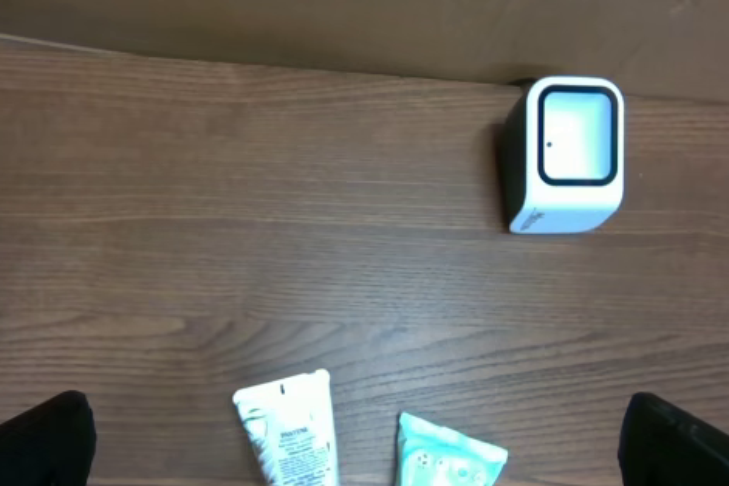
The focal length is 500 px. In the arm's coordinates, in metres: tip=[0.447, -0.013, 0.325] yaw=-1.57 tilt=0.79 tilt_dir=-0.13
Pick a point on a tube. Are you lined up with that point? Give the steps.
Tube: at (282, 406)
Going straight down, the gripper lands at: (294, 414)
Offset right in the picture ≈ -0.010 m
Offset up in the picture ≈ 0.006 m
Picture right, in the arm's axes = (cos(yaw), sin(yaw)) = (cos(-1.57), sin(-1.57)) = (0.001, -1.000)
Picture up, in the arm's axes = (-sin(yaw), cos(yaw)) = (1.000, 0.001)
Move = offset right × picture right + offset up × picture up = -0.010 × (0.001, -1.000) + 0.006 × (1.000, 0.001) = (0.006, 0.010) m
Goal = tip + move = (0.447, -0.013) + (0.006, 0.010) = (0.453, -0.003) m
Length of the move = √(0.006² + 0.010²) = 0.012 m
Lined up (within 0.02 m)? 0.012 < 0.02, so yes
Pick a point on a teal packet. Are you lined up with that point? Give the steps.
Teal packet: at (451, 465)
Going straight down, the gripper lands at: (294, 414)
Offset right in the picture ≈ 0.122 m
Offset up in the picture ≈ -0.036 m
Picture right, in the arm's axes = (cos(yaw), sin(yaw)) = (cos(-1.57), sin(-1.57)) = (0.001, -1.000)
Picture up, in the arm's axes = (-sin(yaw), cos(yaw)) = (1.000, 0.001)
Move = offset right × picture right + offset up × picture up = 0.122 × (0.001, -1.000) + (-0.036) × (1.000, 0.001) = (-0.036, -0.122) m
Goal = tip + move = (0.447, -0.013) + (-0.036, -0.122) = (0.411, -0.135) m
Length of the move = √((-0.036)² + (-0.122)²) = 0.127 m
Lined up (within 0.02 m)? 0.127 ≥ 0.02, so no
